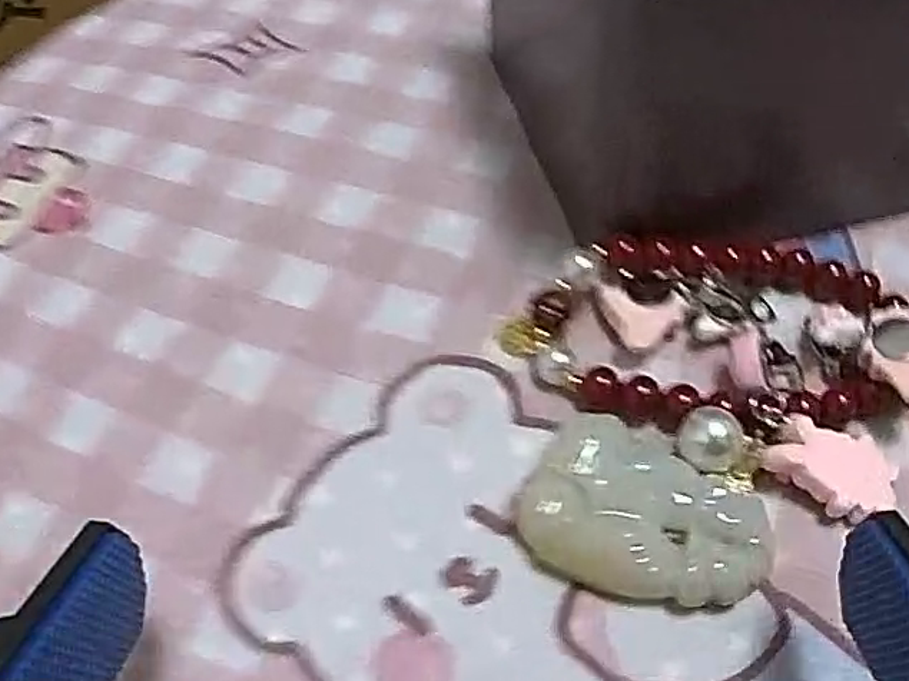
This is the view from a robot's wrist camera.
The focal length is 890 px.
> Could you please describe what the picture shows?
Between two blue gripper fingers, a string of dark red beads with pearls, pink charms and a pale green carved piece lies beside a dark box-like object on a pink and white checked surface with a cartoon bear design.
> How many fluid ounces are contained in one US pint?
One US pint contains 16 US fluid ounces.
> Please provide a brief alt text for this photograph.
Beaded jewellery with charms rests on a pink checked surface printed with cartoon animals.
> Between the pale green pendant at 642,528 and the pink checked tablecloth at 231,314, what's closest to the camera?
the pale green pendant
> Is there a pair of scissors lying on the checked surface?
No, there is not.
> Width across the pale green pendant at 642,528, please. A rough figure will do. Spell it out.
four centimetres
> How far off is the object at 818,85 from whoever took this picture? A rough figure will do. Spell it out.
sixteen centimetres
